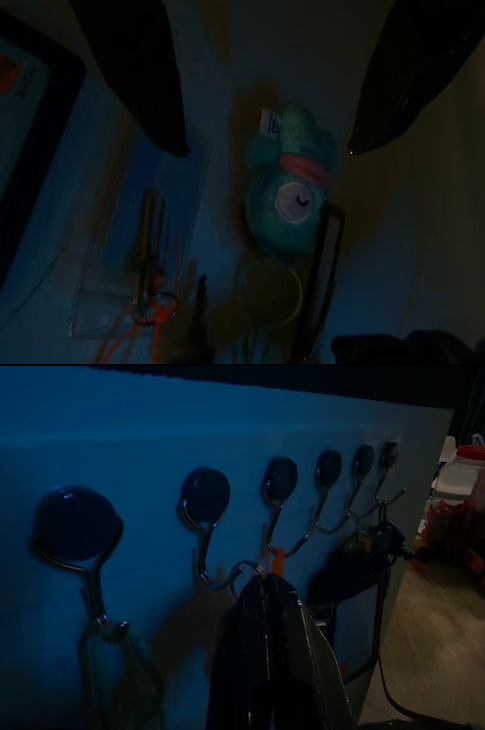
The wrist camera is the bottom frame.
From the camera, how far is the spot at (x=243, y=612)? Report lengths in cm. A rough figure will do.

around 8 centimetres

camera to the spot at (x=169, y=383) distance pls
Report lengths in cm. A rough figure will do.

around 9 centimetres

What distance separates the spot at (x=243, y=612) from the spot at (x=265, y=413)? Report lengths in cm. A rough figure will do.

around 8 centimetres

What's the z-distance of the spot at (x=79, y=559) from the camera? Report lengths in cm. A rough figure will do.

around 8 centimetres

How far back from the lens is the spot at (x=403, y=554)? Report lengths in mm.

around 234 millimetres

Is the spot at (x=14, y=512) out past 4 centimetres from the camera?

yes

